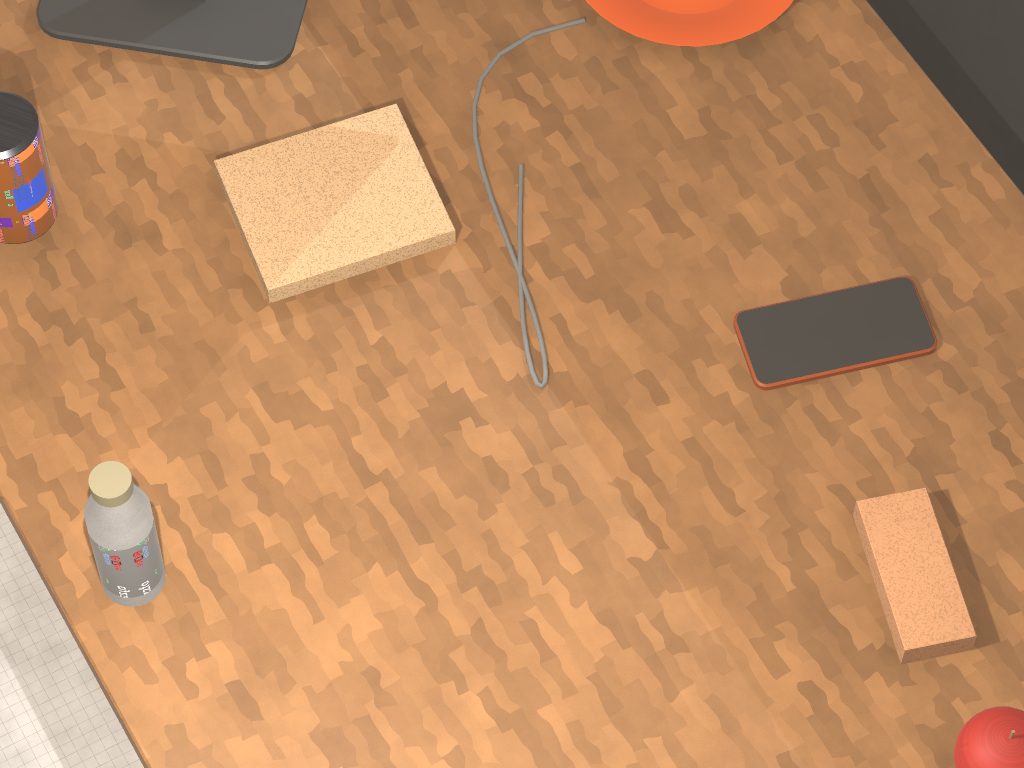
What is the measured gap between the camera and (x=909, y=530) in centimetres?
208.0

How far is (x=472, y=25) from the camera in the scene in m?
2.354

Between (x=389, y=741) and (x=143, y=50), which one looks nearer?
(x=389, y=741)

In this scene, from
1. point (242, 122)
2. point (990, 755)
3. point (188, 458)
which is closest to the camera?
point (990, 755)

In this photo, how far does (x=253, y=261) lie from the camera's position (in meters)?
2.221

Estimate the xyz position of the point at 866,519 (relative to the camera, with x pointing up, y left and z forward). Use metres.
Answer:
(-0.101, -0.264, 2.085)

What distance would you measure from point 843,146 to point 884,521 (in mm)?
362

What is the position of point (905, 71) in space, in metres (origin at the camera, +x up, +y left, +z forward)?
(0.260, -0.328, 2.332)

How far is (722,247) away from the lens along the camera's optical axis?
7.347 feet

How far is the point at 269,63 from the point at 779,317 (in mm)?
480

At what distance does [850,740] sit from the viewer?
201.9cm

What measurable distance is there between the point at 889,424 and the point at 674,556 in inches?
8.05

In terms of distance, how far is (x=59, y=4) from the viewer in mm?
2350

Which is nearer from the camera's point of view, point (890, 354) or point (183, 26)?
point (890, 354)

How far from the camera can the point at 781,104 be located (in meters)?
2.313

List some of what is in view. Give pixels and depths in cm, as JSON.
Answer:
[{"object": "box", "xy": [914, 575], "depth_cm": 206.1}]

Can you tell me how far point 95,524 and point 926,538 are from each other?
0.610 meters

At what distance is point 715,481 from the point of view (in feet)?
6.985
